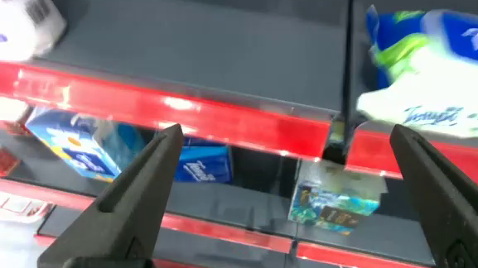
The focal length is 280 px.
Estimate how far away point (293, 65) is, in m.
0.281
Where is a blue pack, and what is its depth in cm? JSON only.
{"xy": [98, 144], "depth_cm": 51.6}
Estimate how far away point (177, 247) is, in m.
0.998
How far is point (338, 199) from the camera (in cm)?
47.0
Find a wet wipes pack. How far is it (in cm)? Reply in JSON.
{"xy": [451, 55], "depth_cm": 20.1}
